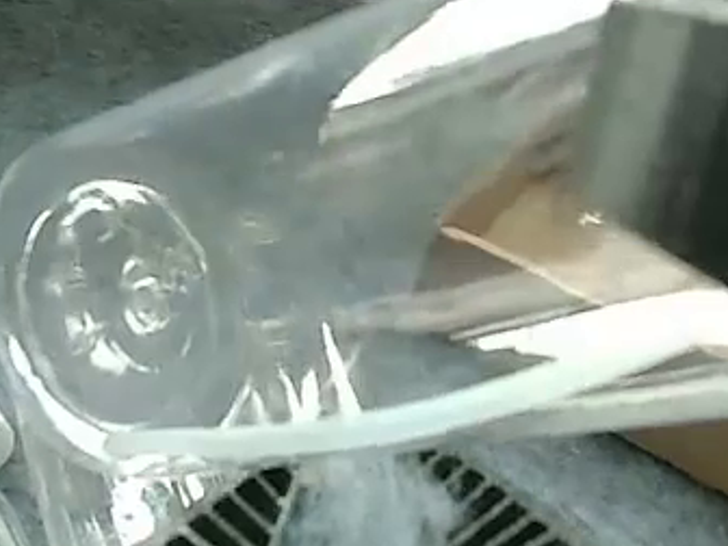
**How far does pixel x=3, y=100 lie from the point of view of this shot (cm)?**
Roughly 35.6 cm.

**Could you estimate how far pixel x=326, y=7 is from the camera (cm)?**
Roughly 48.8 cm.

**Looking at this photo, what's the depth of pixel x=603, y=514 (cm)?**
Roughly 28.4 cm.

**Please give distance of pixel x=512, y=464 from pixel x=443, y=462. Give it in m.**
Roughly 0.173 m.

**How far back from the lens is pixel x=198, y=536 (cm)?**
Roughly 11.1 cm.

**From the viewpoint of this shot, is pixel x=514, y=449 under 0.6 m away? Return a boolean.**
True

